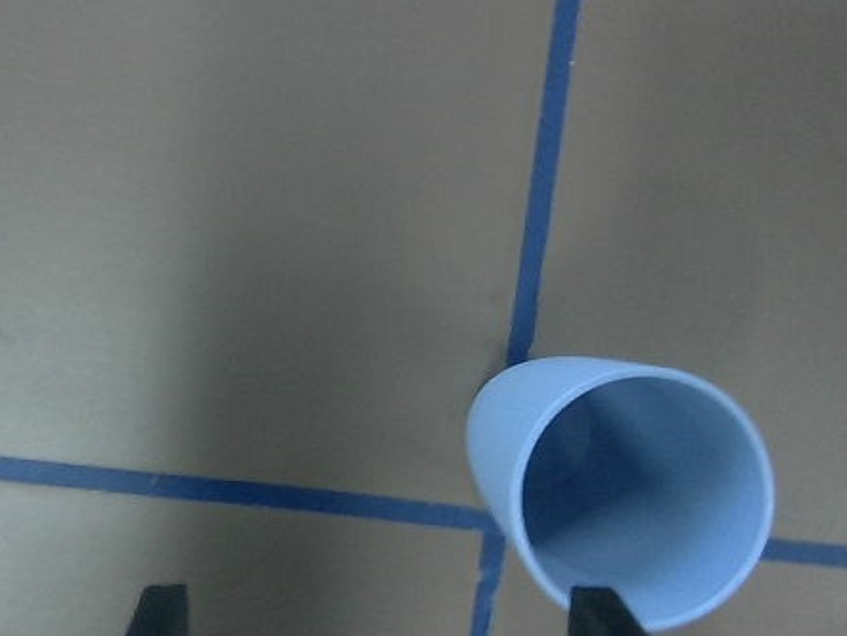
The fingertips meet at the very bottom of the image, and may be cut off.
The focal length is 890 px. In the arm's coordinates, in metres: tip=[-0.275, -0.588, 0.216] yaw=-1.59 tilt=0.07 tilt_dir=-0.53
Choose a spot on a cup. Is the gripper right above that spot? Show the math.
Cup: at (627, 477)
Where the gripper would land: (323, 428)
Gap right in the image ≈ 0.117 m
Gap up in the image ≈ -0.019 m
Image right, in the arm's axes = (cos(yaw), sin(yaw)) = (cos(-1.59), sin(-1.59)) = (-0.019, -1.000)
Image up, in the arm's axes = (-sin(yaw), cos(yaw)) = (1.000, -0.019)
Move = gap right × image right + gap up × image up = 0.117 × (-0.019, -1.000) + (-0.019) × (1.000, -0.019) = (-0.021, -0.117) m
New position = tip + move = (-0.275, -0.588) + (-0.021, -0.117) = (-0.296, -0.705) m
Length of the move = √((-0.021)² + (-0.117)²) = 0.119 m
Lined up (within 0.02 m)? 0.119 ≥ 0.02, so no
